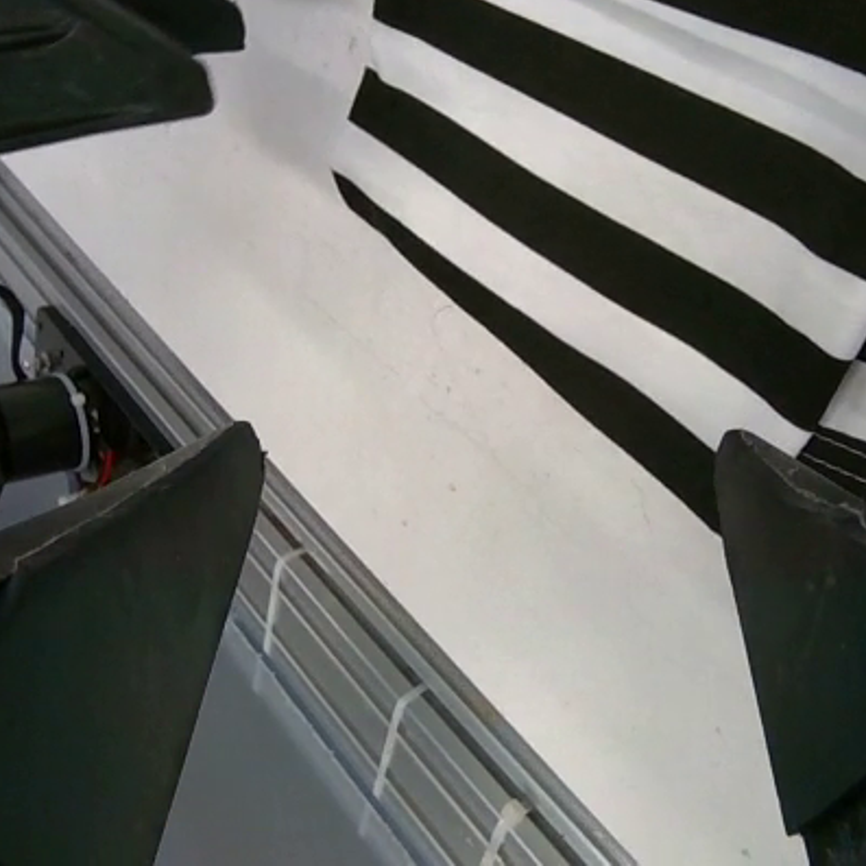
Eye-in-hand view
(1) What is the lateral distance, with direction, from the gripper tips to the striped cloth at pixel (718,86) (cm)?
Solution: Right 5.5 centimeters.
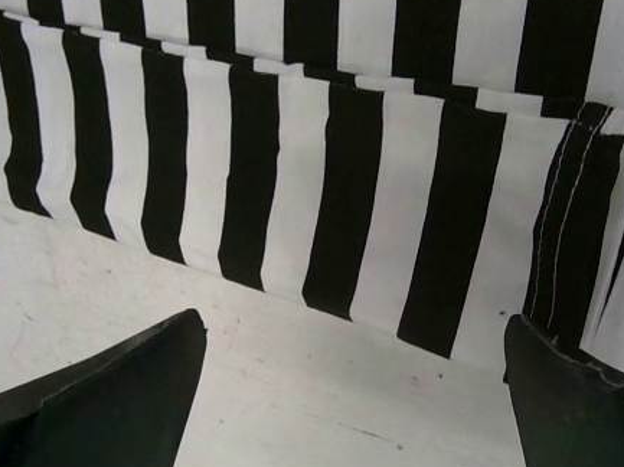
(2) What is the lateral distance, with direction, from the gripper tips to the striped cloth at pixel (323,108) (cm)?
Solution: Left 1.2 centimeters.
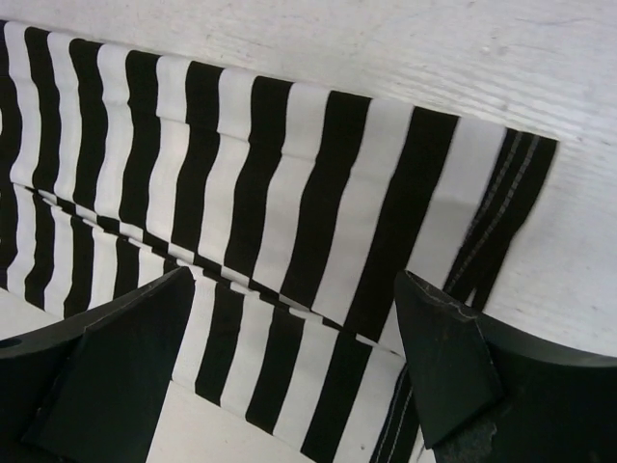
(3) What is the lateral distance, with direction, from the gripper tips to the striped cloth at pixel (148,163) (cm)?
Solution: Left 9.0 centimeters.
